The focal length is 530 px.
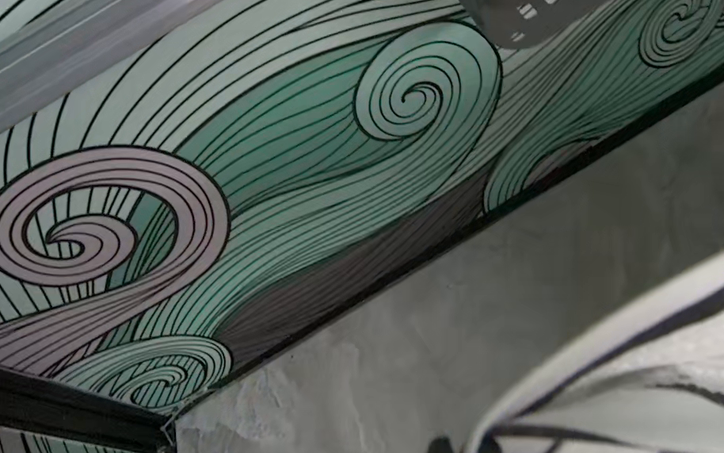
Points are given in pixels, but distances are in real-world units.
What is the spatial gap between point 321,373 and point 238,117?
289mm

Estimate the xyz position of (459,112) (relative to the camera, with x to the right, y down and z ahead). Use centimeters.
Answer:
(9.7, -10.5, 50.9)

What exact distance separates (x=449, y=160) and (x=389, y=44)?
6.17 inches

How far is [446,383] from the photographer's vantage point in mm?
543

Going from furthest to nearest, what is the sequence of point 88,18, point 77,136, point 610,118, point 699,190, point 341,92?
point 610,118, point 699,190, point 341,92, point 77,136, point 88,18

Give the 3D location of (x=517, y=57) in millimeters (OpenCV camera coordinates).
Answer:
(149, -150, 479)

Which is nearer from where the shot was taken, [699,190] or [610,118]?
[699,190]

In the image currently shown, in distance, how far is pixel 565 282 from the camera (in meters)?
0.524

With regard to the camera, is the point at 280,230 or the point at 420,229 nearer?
the point at 280,230

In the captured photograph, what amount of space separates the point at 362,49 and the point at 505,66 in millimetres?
147

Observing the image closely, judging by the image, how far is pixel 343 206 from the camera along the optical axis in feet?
1.824

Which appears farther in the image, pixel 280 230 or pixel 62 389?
pixel 62 389

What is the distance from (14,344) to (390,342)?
13.30 inches

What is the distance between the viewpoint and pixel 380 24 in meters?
0.418

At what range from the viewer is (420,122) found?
1.662 ft

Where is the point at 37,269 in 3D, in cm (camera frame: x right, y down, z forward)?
(-25.7, 2.7, 49.9)

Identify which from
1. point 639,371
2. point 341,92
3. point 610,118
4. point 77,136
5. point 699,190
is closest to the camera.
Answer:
point 639,371

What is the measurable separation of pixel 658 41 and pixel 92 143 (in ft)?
1.747

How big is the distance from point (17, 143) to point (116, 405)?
1.112 ft

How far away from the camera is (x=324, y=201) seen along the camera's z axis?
0.544 meters

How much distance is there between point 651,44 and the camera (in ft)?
1.683

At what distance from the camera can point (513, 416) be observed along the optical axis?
0.100 m

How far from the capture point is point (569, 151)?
1.950 ft
